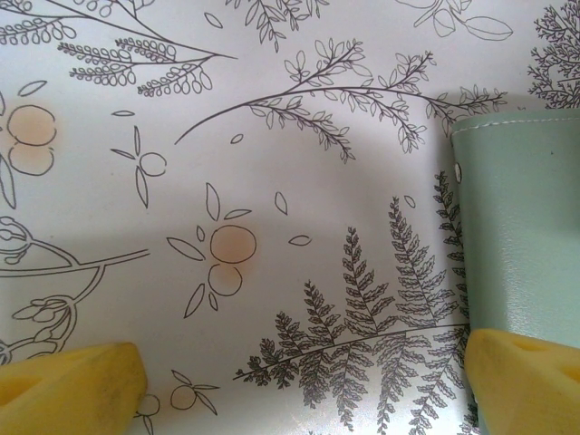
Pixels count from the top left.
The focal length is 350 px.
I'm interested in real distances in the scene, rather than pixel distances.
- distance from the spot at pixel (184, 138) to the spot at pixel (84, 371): 60 mm
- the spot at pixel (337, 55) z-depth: 109 mm
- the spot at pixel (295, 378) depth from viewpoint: 103 mm
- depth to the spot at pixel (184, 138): 96 mm
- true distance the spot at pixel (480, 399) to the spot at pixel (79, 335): 102 mm
